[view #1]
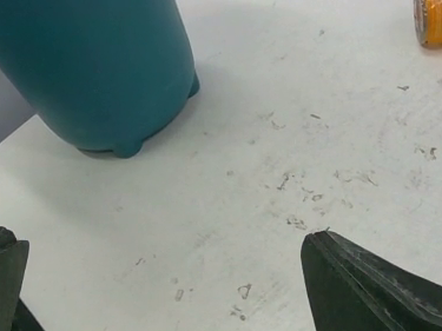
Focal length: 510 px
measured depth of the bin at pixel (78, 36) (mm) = 481
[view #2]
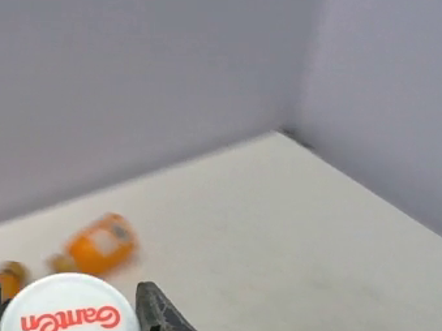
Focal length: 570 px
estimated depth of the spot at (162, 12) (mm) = 827
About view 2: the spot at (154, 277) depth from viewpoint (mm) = 761
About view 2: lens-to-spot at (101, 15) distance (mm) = 761
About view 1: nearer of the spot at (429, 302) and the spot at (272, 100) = spot at (429, 302)
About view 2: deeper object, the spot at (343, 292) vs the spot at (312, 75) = spot at (312, 75)
